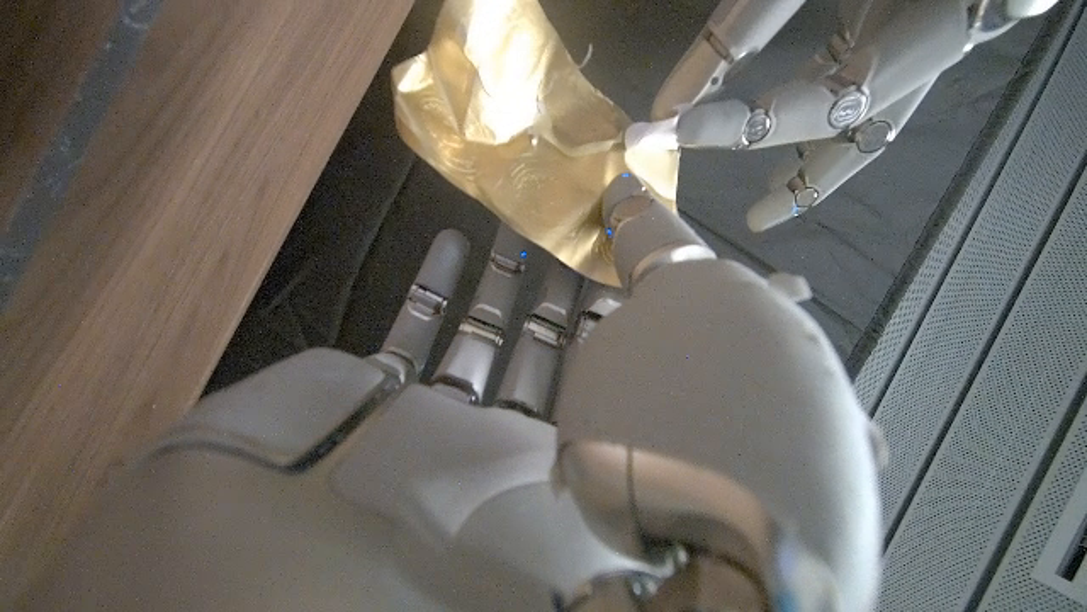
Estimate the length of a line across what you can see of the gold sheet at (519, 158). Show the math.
Actual size ≈ 5.6 cm
Edges: (485, 204), (581, 75)
Size in the image = √((581 - 485)² + (204 - 75)²) = 161 px
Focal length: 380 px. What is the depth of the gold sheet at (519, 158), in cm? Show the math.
Distance = focal length · actual size / size in the image = 380 · 5.6 / 161 = 13.2 cm
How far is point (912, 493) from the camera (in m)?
1.10
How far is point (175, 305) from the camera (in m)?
0.36
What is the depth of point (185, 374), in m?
0.43
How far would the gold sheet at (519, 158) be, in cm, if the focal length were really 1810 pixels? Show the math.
Distance = focal length · actual size / size in the image = 1810 · 5.6 / 161 = 63.0 cm
